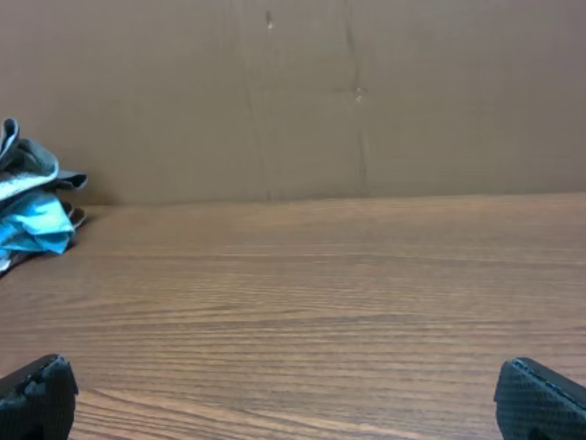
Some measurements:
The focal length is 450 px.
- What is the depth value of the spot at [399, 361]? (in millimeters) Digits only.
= 355
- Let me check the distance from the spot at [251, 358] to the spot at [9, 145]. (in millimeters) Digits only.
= 454
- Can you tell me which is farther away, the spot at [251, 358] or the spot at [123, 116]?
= spot at [123, 116]
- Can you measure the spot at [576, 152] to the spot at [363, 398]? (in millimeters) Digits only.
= 433
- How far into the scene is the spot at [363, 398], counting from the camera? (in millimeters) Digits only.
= 326
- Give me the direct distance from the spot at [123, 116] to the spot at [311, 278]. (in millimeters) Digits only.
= 412
